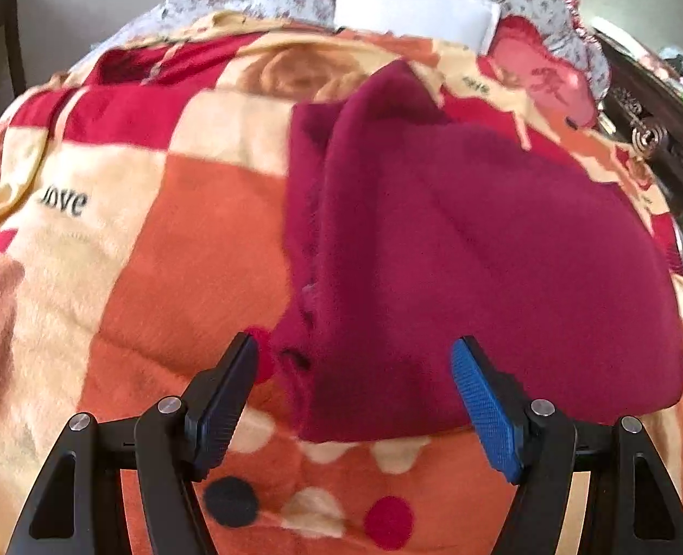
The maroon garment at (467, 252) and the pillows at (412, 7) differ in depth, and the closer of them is the maroon garment.
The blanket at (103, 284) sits 0.156 meters from the camera.
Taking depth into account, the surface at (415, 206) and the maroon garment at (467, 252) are 0.039 meters apart.
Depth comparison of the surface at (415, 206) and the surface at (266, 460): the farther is the surface at (415, 206).
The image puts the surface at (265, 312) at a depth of 0.185 meters.
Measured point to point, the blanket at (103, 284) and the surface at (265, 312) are 0.099 meters apart.
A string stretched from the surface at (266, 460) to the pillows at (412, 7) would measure 0.800 meters.
